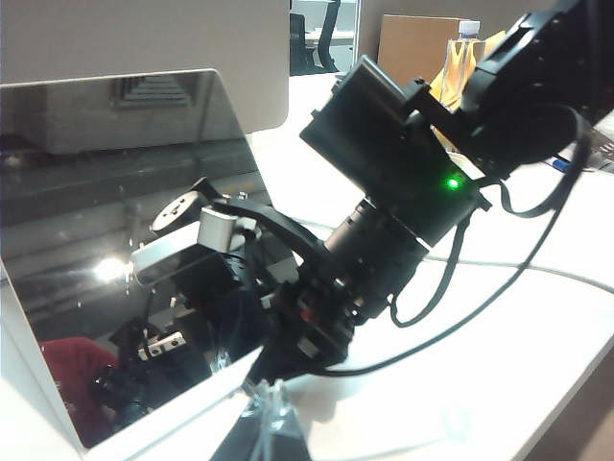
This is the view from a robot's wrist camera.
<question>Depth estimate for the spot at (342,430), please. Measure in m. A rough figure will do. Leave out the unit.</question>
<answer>0.28</answer>
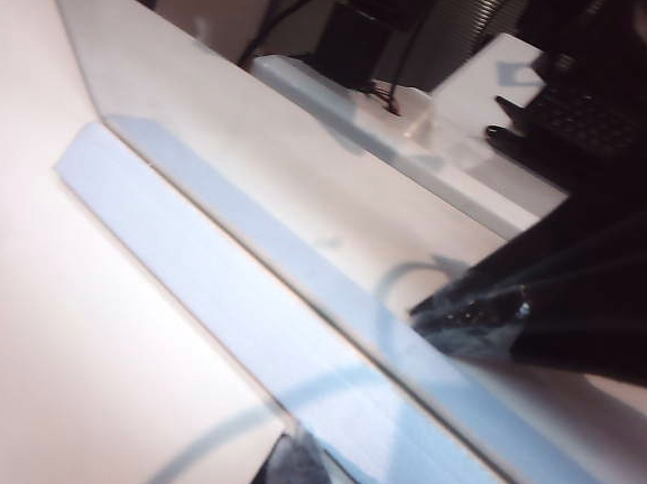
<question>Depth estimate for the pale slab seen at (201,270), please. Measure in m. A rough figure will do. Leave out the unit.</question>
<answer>0.12</answer>
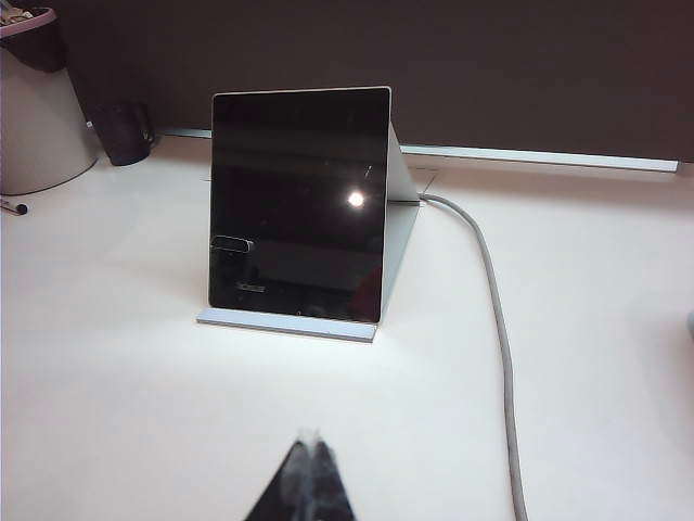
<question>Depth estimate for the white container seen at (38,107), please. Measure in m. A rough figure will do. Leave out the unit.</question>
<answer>0.81</answer>
